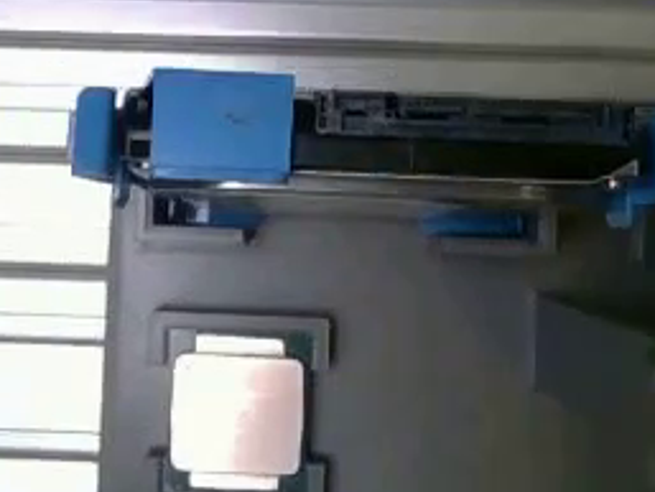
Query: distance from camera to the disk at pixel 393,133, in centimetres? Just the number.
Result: 18.6
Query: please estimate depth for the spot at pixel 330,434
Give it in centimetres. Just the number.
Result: 33.5
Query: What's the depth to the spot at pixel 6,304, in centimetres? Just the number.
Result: 34.0
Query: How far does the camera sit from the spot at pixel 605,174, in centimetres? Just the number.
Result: 18.7
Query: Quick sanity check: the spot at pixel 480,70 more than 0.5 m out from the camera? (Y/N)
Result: N.
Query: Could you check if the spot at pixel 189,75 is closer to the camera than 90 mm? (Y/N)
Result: N.
